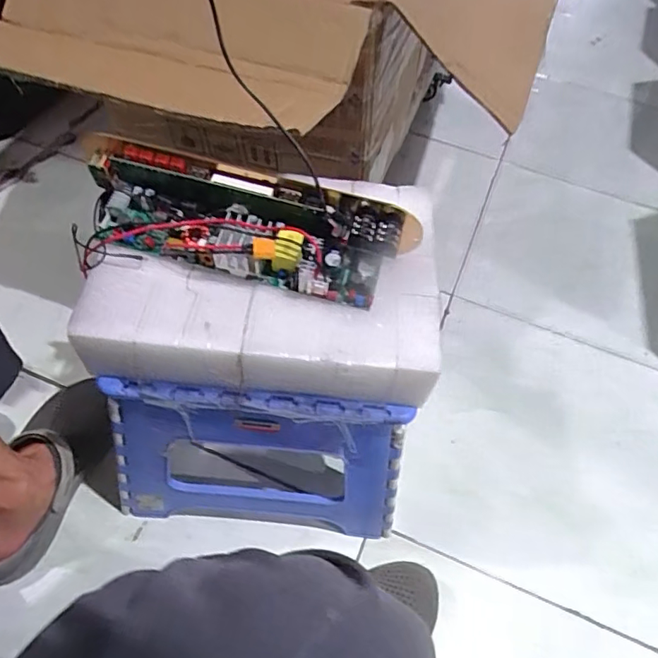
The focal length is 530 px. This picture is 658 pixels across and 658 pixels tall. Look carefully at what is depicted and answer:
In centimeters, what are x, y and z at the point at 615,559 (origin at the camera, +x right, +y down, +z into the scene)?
(35.5, 28.5, 65.5)

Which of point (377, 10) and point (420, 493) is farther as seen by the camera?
point (420, 493)

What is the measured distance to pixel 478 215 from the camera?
39.31 inches

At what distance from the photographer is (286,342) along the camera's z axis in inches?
16.15

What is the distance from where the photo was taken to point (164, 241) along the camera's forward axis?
44.9 centimetres

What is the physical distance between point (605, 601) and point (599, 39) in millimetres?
1420

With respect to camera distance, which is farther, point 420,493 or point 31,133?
point 31,133

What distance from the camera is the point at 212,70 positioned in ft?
1.703

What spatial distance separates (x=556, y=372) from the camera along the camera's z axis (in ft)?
2.612

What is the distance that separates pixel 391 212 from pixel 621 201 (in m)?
0.822

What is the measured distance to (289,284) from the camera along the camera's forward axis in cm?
44.4

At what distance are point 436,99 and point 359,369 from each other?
969 millimetres

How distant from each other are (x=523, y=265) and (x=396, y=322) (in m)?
0.582

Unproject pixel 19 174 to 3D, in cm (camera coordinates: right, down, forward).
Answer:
(-54.8, -27.4, 93.9)

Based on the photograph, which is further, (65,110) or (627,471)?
(65,110)

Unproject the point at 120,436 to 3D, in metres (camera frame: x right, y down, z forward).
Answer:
(-0.198, 0.102, 0.503)

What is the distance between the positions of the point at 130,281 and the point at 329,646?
13.83 inches

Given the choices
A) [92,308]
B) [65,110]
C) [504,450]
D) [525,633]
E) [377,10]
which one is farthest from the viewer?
[65,110]

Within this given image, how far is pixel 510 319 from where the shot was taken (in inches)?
33.34

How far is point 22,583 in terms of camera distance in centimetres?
58.4

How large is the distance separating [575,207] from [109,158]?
2.899ft

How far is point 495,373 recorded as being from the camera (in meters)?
0.777

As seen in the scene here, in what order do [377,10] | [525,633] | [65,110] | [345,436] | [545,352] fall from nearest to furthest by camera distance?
[345,436]
[377,10]
[525,633]
[545,352]
[65,110]
